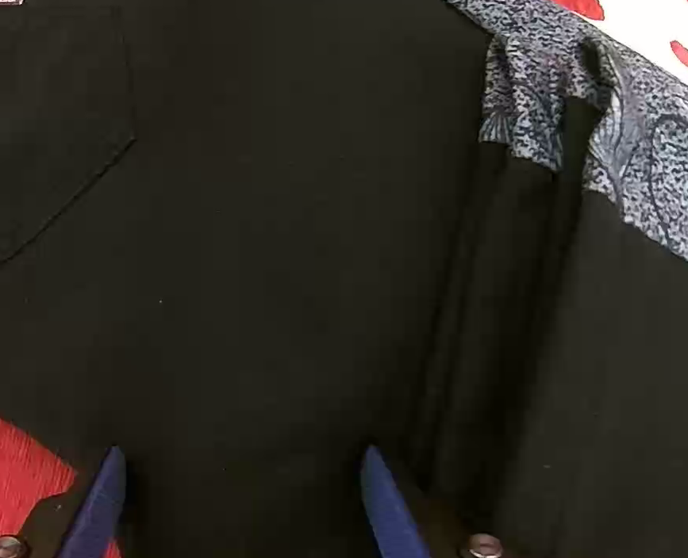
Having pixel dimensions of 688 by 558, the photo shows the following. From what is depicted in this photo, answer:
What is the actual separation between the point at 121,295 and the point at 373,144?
0.083 metres

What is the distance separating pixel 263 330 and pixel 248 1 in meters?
0.112

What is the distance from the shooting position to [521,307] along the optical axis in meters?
0.120

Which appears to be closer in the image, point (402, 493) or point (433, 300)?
point (402, 493)

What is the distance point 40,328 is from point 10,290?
0.018 m

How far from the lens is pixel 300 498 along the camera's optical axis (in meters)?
0.118

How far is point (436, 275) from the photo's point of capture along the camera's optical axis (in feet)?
0.421

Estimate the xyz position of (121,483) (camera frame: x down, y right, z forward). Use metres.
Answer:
(0.050, -0.053, 0.103)

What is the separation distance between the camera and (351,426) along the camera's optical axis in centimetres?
12.2

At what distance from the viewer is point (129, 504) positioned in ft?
0.382

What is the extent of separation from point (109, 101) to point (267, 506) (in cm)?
13.4

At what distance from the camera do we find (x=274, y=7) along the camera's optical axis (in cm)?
14.6

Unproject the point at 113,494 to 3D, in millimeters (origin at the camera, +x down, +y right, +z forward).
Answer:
(49, -52, 95)

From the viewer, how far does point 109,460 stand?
100mm

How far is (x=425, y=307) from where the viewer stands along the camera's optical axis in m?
0.127
